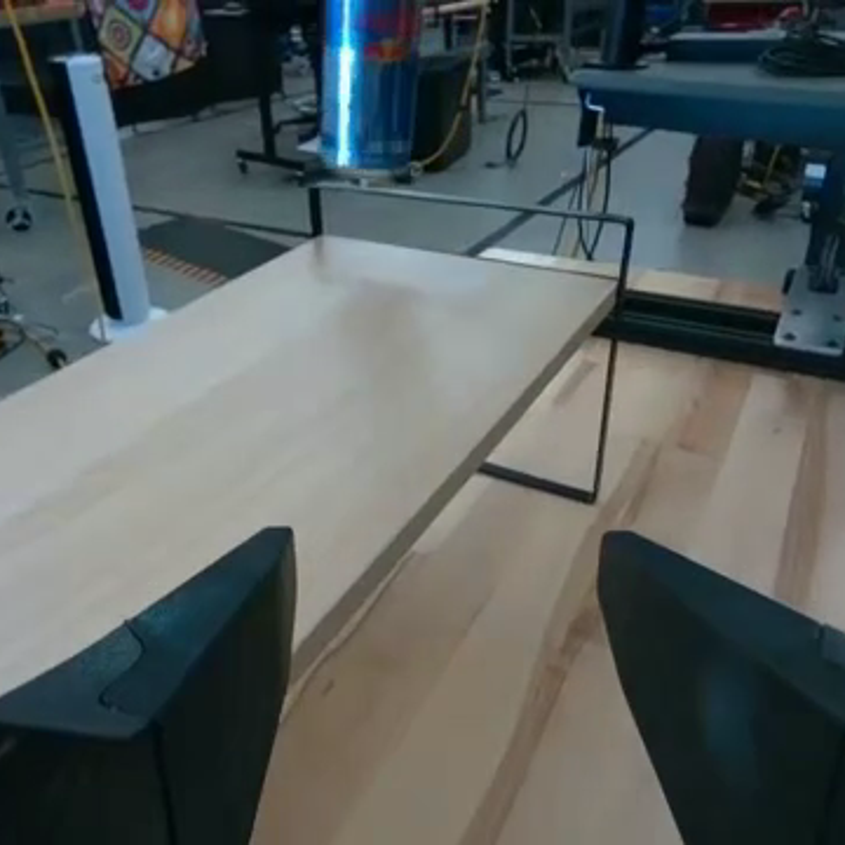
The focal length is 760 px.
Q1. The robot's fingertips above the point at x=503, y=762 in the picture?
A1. Yep.

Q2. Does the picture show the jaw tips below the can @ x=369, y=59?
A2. Yep.

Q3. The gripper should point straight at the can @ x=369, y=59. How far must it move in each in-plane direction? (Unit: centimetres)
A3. 1.6 cm to the left, 9.9 cm up.

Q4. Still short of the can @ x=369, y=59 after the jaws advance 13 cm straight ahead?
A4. Yep.

